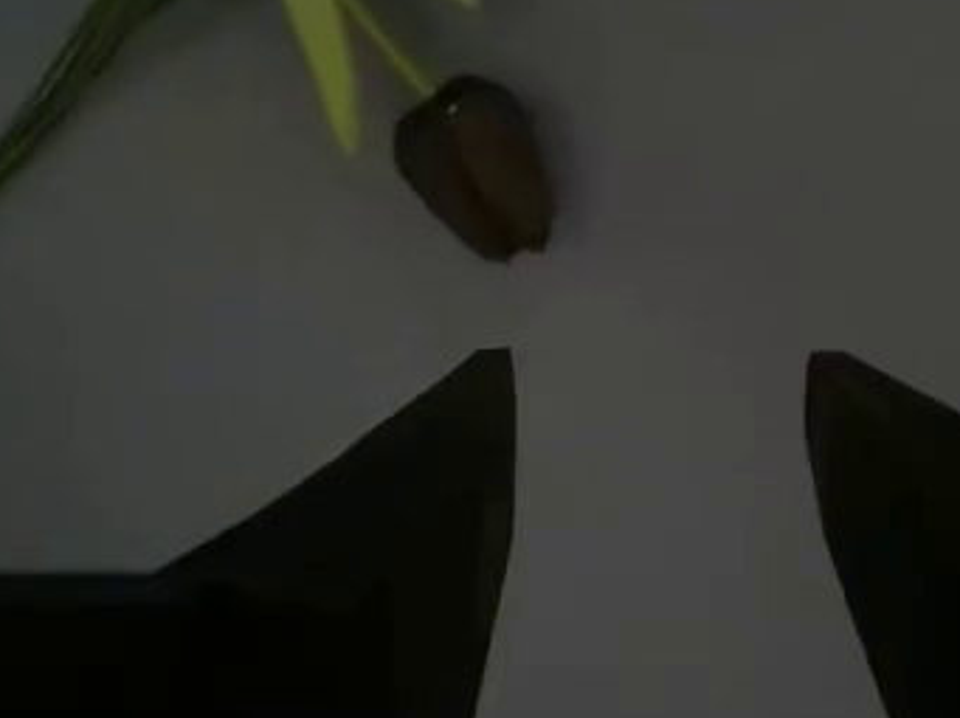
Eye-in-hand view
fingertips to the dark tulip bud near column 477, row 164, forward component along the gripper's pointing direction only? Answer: 11.3 cm
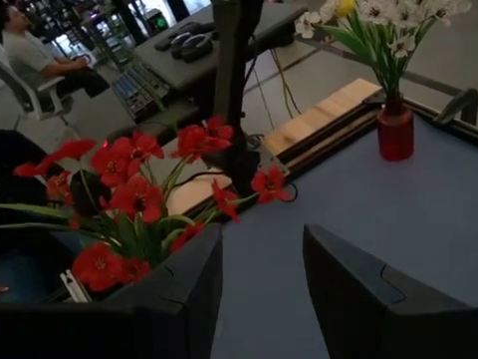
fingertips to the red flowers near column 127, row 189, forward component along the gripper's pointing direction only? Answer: 14.2 cm
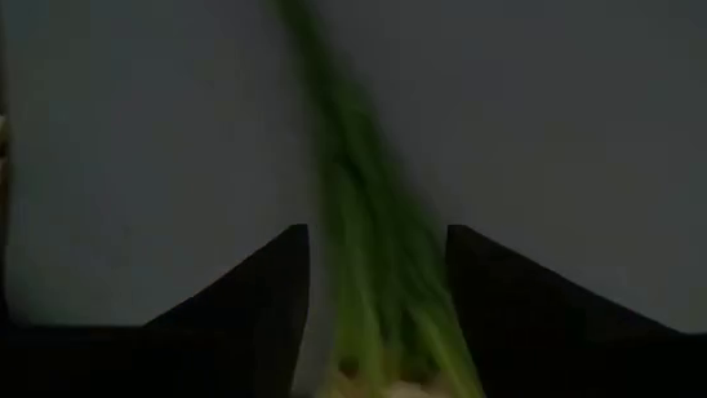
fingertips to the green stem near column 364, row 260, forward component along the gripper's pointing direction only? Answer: 3.8 cm
